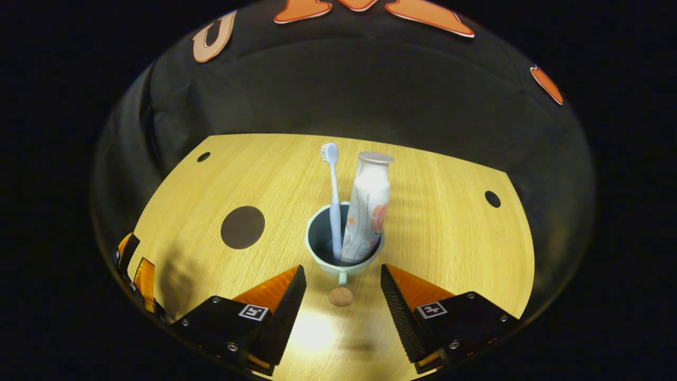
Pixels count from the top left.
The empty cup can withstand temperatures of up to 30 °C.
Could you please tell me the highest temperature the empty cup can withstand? The empty cup can withstand up to 30 °C.
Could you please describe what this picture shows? A wide-angle view shows a light wooden table with a cup holding a toothbrush and a tube, with two black and orange gripper fingers in front and a dark backdrop behind.
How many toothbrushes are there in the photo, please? There is one toothbrush.
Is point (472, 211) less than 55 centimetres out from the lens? Yes.
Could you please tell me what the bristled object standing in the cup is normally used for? Brushing teeth.
